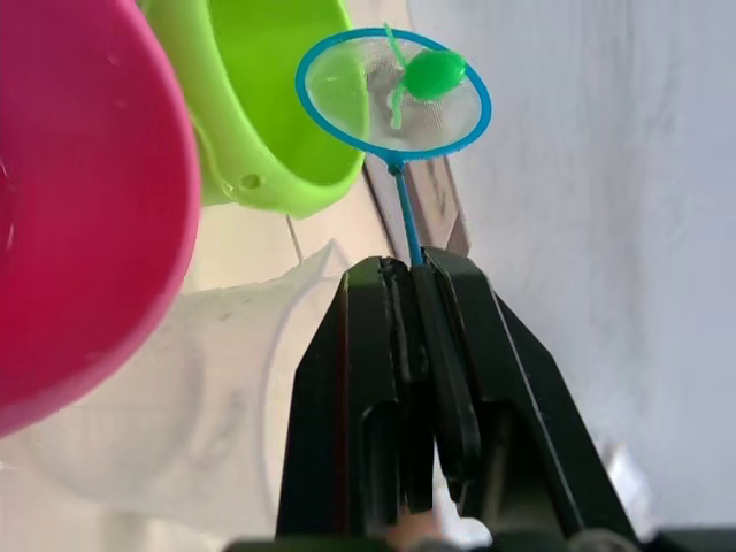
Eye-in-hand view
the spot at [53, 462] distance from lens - 16 centimeters
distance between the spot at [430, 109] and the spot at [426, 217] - 30 centimeters
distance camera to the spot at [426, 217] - 48 centimeters
